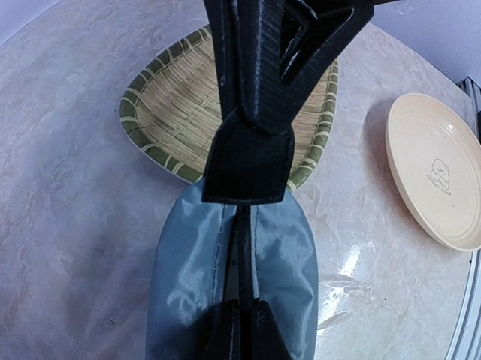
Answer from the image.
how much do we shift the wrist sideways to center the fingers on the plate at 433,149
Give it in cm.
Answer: 23.5cm to the right
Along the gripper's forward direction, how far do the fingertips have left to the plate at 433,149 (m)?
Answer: 0.192m
